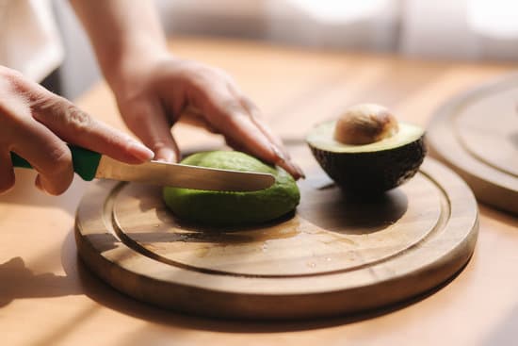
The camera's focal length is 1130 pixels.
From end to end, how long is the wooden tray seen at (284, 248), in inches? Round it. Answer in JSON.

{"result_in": 11}

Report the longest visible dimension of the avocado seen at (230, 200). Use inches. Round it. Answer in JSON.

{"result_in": 4}

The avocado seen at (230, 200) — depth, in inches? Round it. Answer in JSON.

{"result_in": 33}

